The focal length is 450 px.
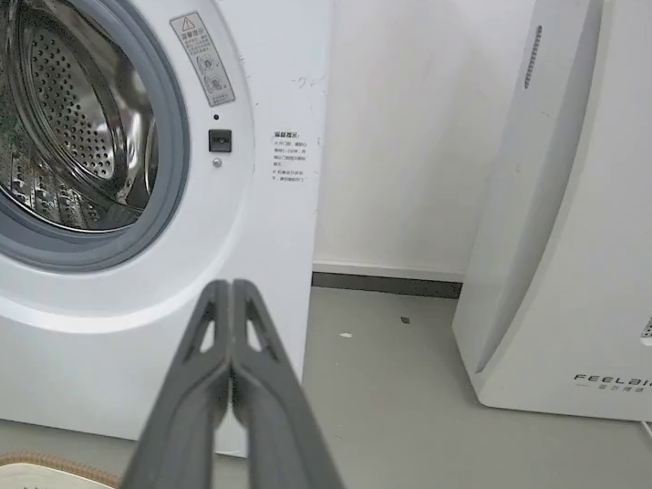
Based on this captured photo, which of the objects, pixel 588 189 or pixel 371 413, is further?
pixel 371 413

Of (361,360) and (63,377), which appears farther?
(361,360)

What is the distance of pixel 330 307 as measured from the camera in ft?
3.357

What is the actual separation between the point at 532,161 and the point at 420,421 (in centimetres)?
42.7

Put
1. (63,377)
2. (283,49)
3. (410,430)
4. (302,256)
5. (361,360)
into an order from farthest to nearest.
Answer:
(361,360) > (410,430) > (63,377) > (302,256) > (283,49)

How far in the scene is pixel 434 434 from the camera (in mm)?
747

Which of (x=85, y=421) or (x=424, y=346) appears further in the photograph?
(x=424, y=346)

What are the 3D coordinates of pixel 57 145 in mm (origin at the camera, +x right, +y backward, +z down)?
(-510, -784, -195)

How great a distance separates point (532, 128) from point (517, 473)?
19.27 inches

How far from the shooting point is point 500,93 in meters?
0.891

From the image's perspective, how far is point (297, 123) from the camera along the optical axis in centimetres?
40.3

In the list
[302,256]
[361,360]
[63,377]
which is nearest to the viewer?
[302,256]

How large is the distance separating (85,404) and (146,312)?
0.206 meters

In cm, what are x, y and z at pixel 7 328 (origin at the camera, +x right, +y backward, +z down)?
(-41.5, -51.1, 11.1)

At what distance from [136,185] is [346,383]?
0.549m

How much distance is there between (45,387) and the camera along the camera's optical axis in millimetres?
562

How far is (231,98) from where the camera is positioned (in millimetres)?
408

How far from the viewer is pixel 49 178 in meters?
0.748

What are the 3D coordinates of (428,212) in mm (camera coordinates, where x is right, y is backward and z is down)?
(203, -992, -65)

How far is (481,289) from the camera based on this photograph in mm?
819

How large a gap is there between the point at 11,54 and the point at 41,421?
627 mm

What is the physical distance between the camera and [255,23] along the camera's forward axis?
36.5cm

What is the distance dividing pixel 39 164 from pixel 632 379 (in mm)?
1030
